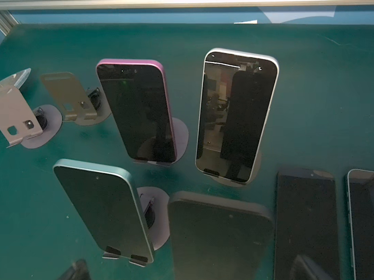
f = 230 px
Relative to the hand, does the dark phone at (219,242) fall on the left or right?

right

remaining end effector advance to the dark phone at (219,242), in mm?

58

